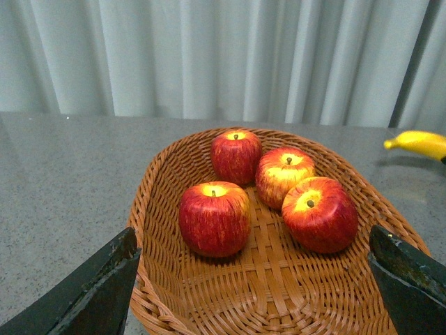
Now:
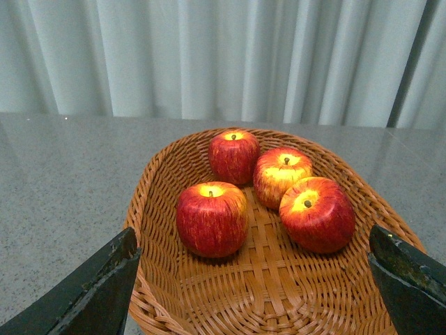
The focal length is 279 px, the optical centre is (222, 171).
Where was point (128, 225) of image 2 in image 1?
[131, 224]
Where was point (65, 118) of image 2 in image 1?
[67, 117]
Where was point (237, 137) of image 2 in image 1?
[239, 137]
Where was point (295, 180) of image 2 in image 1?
[298, 180]
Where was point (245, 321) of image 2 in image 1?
[248, 321]
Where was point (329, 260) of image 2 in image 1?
[331, 260]
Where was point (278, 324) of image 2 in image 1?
[281, 324]
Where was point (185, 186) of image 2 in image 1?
[187, 186]
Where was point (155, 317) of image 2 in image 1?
[158, 317]
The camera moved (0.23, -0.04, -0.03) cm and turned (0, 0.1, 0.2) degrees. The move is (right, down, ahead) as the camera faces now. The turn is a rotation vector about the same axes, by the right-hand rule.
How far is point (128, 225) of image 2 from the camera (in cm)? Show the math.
In image 1: (131, 224)
Lens distortion: small
Corrected for the turn = (131, 224) rotated by (0, -0.1, -0.2) degrees = (131, 224)
Parallax in x = 131 − 128 = 3 px, too small to triangulate
Estimated depth ≈ 23.6 cm
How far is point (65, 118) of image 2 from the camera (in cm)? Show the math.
In image 1: (67, 117)
Lens distortion: small
Corrected for the turn = (67, 117) rotated by (0, -0.1, -0.2) degrees = (66, 117)
Parallax in x = 66 − 65 = 1 px, too small to triangulate
Estimated depth ≈ 64.8 cm
